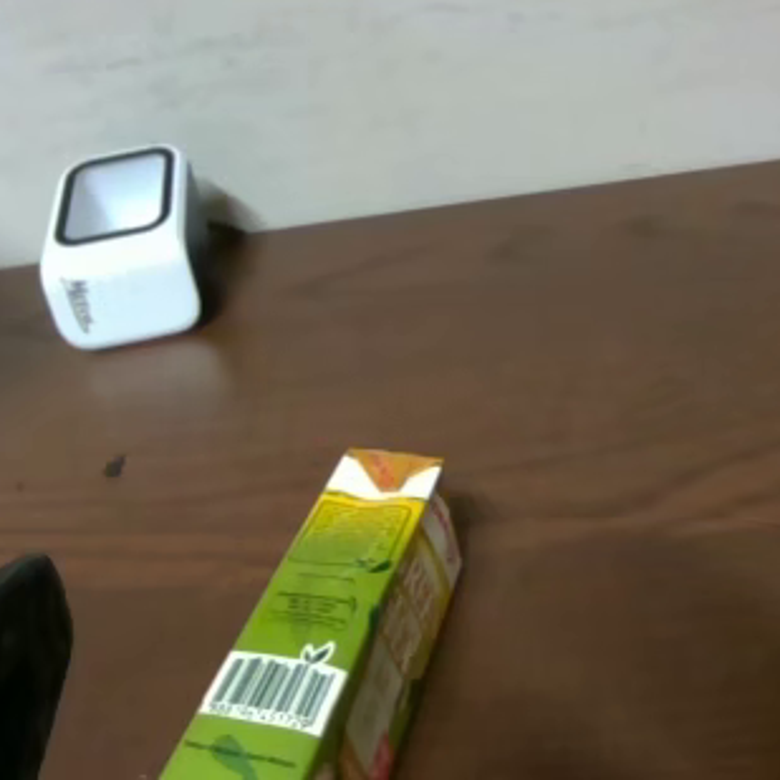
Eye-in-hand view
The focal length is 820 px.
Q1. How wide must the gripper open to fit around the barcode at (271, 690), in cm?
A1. I'd put it at 1.7cm.

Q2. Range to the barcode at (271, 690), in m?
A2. Around 0.217m.

